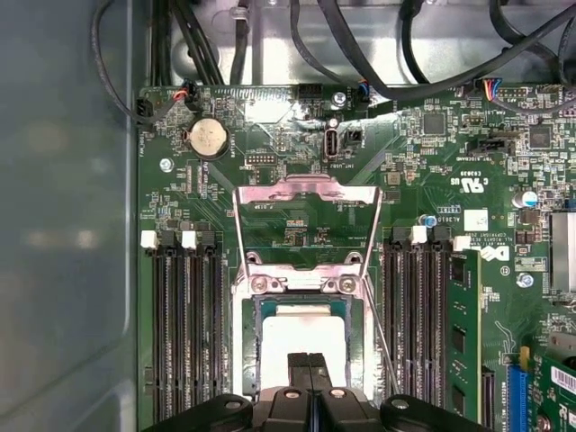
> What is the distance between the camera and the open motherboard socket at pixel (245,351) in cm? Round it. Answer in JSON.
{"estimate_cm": 19}
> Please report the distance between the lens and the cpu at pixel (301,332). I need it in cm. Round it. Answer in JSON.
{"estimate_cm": 18}
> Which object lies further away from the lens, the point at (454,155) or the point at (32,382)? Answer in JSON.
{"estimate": "point at (454,155)"}
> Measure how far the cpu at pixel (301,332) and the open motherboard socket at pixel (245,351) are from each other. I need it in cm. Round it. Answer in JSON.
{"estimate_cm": 3}
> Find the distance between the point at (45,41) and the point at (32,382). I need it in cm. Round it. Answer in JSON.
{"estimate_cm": 12}
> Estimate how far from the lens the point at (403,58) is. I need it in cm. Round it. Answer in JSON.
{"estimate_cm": 21}
